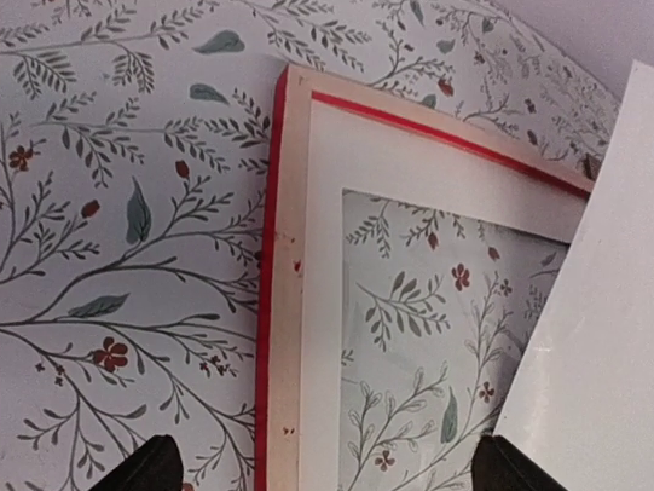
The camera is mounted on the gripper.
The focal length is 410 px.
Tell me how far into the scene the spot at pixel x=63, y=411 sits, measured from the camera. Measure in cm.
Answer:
14.6 centimeters
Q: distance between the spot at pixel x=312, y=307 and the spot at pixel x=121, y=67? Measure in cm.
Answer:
16.8 centimeters
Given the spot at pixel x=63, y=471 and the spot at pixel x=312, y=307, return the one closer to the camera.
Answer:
the spot at pixel x=63, y=471
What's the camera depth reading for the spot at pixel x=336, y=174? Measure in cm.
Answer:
23.4 centimeters
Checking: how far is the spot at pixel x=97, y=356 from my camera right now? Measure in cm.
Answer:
15.9 centimeters
